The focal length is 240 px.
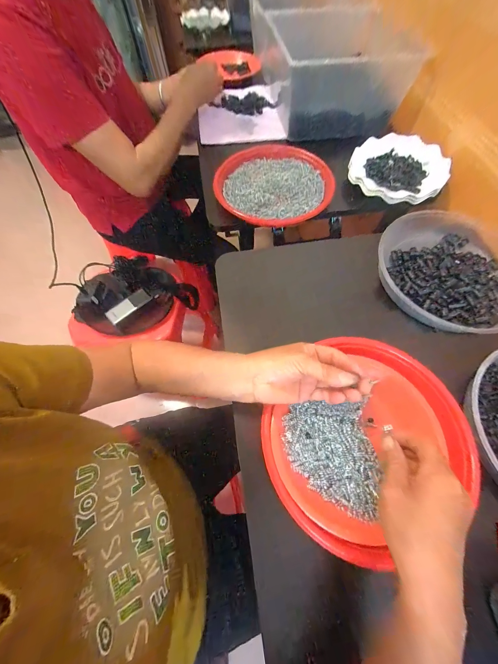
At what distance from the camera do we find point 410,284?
0.382 meters

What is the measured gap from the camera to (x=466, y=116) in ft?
1.805

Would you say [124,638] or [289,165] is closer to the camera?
[124,638]

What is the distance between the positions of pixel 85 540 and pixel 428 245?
2.062 ft

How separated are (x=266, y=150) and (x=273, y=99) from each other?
354mm

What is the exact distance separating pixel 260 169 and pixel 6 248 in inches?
26.33

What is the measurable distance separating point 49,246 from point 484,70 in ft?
3.496

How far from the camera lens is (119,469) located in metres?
0.248

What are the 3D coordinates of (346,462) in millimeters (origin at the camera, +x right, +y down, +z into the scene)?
(113, 151, 282)

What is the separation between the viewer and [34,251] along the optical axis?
2.116 ft

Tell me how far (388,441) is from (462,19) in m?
0.752

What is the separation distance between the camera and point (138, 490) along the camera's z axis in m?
0.261

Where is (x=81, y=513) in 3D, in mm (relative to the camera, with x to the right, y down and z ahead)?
(-145, 157, 210)

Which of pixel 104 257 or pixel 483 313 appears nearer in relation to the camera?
pixel 483 313

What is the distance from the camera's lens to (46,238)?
0.639 meters

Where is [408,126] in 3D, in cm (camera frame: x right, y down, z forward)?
(38.3, -49.4, 58.4)

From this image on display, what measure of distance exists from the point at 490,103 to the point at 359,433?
2.506 ft

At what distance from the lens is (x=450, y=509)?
18.7 cm

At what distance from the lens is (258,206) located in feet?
1.619

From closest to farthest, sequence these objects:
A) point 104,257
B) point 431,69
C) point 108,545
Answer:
point 108,545
point 431,69
point 104,257

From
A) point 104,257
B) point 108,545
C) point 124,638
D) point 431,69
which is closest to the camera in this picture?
point 124,638

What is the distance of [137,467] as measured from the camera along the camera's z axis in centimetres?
27.0

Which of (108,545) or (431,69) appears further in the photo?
(431,69)
